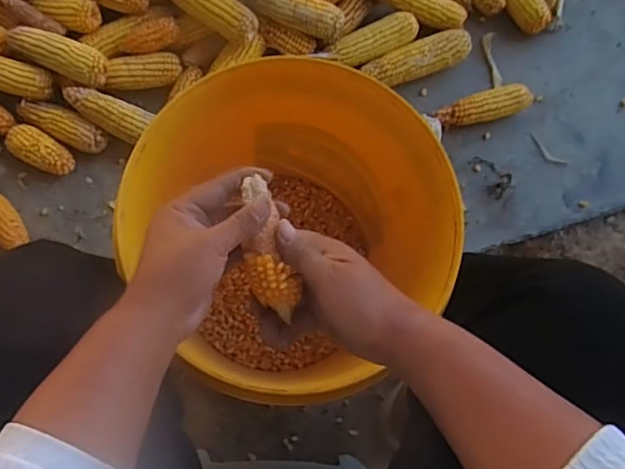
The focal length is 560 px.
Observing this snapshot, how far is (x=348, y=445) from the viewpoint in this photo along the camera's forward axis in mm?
802

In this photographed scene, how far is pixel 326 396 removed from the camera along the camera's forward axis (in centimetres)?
44.5

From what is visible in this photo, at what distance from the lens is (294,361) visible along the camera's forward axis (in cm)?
73.0

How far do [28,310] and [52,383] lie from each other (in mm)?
79

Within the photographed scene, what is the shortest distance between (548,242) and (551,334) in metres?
0.480

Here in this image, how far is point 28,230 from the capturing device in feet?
2.607

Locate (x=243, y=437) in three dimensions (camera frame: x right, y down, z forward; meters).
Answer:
(-0.098, 0.288, 0.791)

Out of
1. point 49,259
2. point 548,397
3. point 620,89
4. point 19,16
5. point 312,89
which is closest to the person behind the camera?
point 548,397

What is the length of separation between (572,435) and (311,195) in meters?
0.512

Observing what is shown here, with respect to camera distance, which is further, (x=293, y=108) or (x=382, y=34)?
(x=382, y=34)

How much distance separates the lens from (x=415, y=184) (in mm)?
559

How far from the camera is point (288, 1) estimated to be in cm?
82.2

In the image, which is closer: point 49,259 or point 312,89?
point 49,259

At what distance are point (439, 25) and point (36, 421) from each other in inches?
31.83

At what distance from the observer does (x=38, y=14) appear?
2.678ft

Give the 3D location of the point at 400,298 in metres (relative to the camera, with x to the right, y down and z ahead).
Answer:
(0.059, 0.043, 0.380)

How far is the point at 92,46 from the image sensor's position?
31.84 inches

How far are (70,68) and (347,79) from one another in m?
0.465

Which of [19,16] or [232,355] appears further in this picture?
[19,16]

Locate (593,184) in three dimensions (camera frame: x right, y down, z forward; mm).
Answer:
(432, -77, 888)

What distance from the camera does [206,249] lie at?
0.363 m

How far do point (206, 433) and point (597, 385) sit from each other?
1.795 feet

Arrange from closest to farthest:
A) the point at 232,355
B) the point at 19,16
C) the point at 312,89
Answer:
the point at 312,89
the point at 232,355
the point at 19,16
